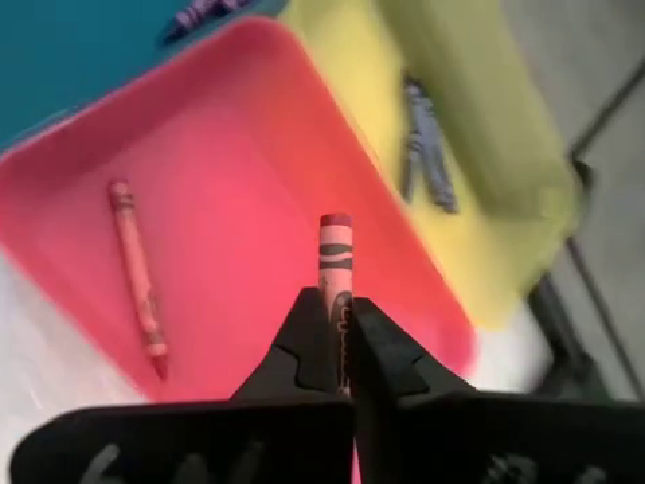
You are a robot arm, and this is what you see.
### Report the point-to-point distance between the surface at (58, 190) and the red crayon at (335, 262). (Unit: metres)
0.13

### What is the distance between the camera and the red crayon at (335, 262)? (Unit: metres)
0.11

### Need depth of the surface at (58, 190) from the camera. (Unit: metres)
0.17

